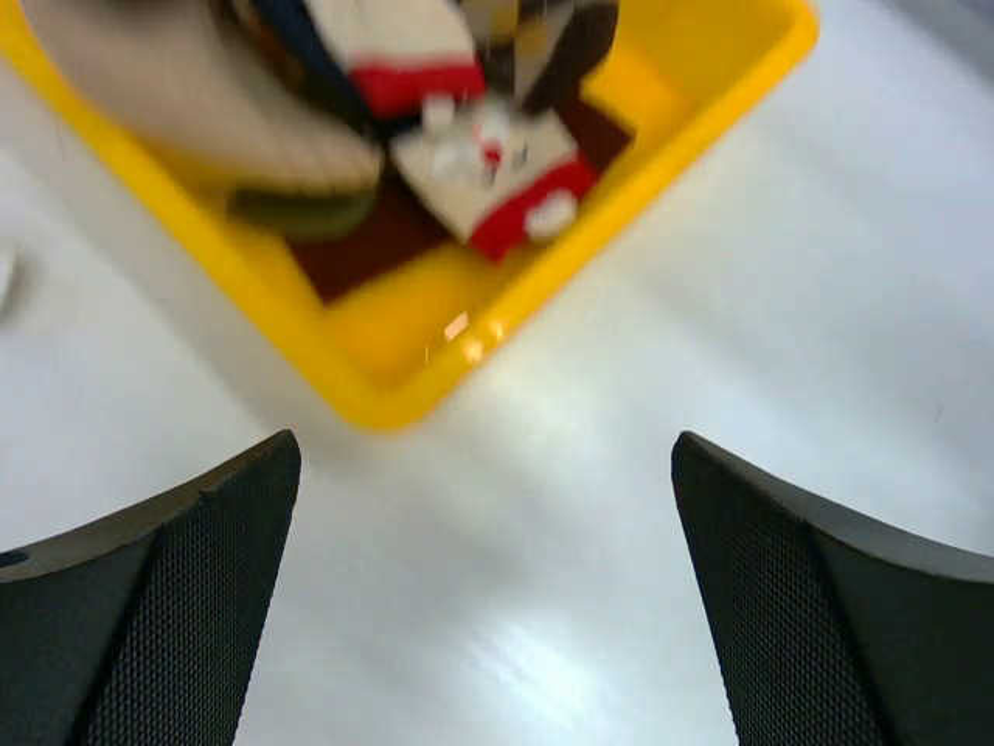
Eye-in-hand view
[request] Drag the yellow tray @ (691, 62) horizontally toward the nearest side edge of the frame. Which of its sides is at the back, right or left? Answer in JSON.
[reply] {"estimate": "left"}
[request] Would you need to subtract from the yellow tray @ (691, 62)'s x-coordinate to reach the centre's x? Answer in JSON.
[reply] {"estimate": "yes"}
